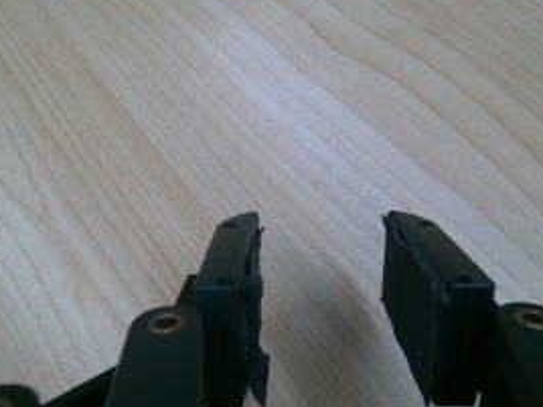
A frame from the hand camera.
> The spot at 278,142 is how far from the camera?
about 5.5 in
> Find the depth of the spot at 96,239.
about 5.0 in
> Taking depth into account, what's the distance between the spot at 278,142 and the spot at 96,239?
about 2.4 in
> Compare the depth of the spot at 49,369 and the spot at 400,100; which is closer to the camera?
the spot at 49,369
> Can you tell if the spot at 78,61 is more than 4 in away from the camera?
yes
